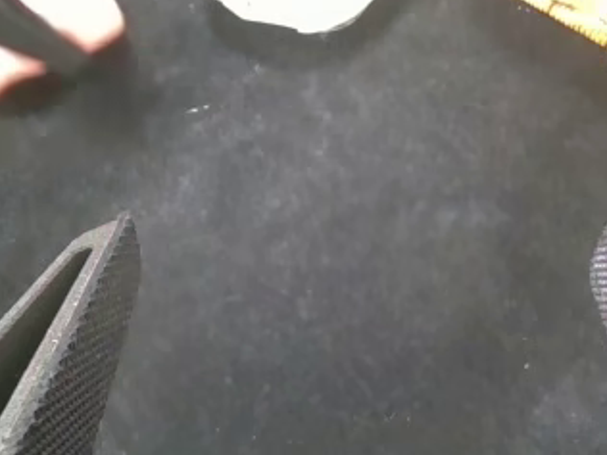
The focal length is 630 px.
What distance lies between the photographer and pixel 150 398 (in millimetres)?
252

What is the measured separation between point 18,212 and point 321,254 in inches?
5.84

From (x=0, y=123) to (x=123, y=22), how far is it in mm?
83

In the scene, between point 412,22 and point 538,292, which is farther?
point 412,22

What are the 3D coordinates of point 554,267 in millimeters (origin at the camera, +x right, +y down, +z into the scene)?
(100, 16, 246)

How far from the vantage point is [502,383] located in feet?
0.757

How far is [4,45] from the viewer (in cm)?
27.2

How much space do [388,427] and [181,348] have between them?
9.1cm

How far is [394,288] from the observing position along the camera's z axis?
0.254 meters

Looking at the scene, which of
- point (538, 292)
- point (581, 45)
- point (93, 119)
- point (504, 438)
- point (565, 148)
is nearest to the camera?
point (504, 438)

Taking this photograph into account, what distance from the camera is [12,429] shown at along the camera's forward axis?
0.255ft

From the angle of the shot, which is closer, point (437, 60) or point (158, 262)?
point (158, 262)

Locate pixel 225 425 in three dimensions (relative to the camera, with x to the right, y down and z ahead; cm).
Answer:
(-3.1, 7.8, 24.2)

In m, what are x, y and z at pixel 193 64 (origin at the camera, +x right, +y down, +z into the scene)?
(-0.055, -0.082, 0.322)

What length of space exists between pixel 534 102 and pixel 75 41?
0.704 ft

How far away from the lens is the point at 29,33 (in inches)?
10.96

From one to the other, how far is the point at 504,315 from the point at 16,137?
0.817ft

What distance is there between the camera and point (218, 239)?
0.277m

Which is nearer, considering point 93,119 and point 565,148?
point 565,148

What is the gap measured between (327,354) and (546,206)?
0.360 ft

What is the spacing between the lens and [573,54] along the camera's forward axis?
288 mm

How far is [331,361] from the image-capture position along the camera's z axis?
0.806 feet

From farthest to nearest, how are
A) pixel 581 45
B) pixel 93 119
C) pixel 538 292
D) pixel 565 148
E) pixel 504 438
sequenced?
1. pixel 93 119
2. pixel 581 45
3. pixel 565 148
4. pixel 538 292
5. pixel 504 438
